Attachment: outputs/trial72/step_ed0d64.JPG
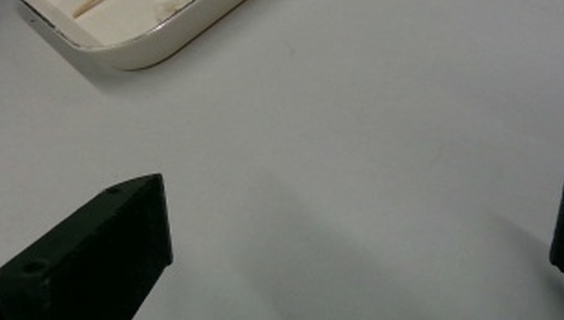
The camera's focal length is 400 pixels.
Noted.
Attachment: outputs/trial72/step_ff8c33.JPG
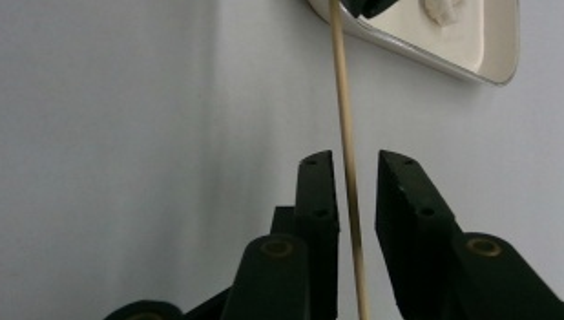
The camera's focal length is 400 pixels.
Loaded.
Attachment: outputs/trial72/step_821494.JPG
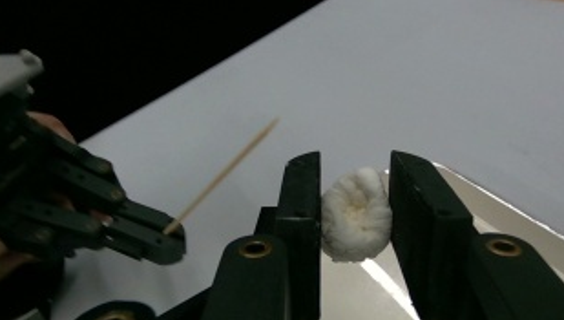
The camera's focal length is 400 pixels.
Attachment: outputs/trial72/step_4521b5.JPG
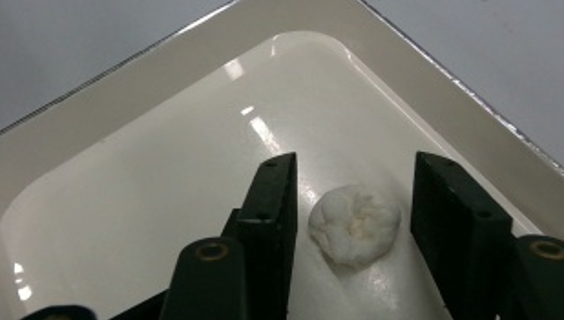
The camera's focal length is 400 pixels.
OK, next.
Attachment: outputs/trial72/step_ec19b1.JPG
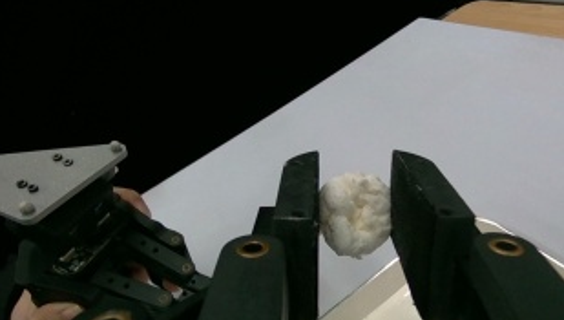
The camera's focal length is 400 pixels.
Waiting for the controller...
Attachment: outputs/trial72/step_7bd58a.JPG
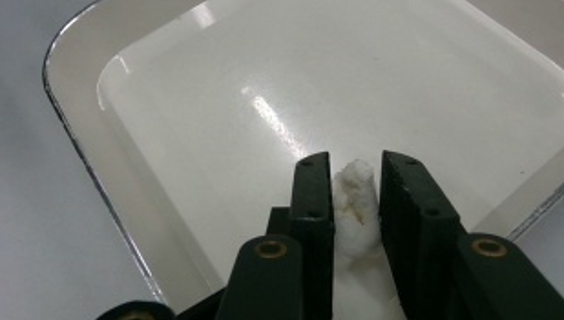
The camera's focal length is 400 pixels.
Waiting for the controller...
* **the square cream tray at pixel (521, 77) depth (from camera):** 126 mm.
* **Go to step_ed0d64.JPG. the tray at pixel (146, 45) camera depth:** 171 mm.
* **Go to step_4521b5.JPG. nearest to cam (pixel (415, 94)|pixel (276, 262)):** Pixel (276, 262).
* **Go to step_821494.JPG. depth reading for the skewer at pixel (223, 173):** 352 mm.
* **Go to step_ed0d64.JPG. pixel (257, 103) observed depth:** 155 mm.
